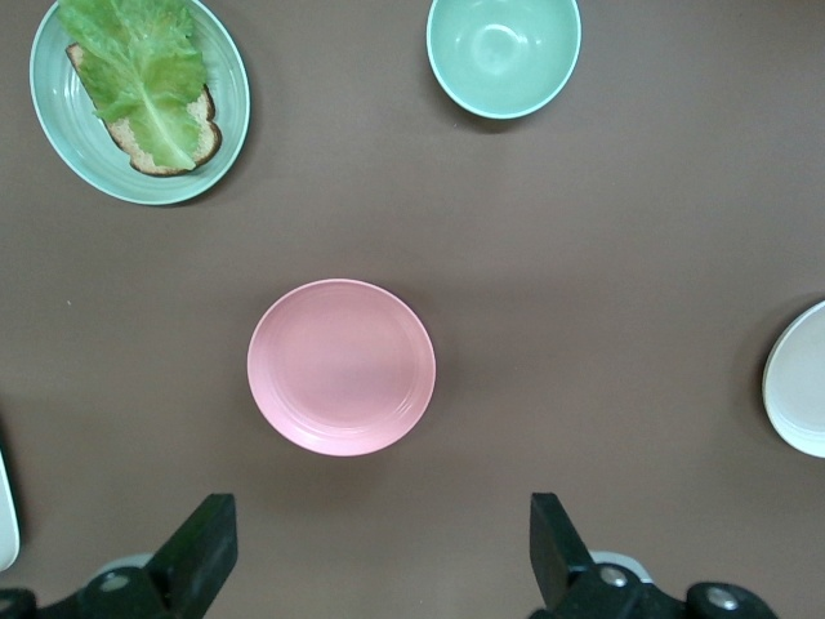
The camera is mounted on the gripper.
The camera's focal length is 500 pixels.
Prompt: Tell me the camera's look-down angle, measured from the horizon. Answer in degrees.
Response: 77

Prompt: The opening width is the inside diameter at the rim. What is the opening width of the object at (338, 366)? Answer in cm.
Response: 18.7

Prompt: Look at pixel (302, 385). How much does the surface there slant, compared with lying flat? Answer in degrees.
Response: 2

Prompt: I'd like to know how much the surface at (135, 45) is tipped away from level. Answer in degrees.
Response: 9

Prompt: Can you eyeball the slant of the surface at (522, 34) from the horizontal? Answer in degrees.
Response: 17

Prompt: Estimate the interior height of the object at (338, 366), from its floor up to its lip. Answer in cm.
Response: 2.1

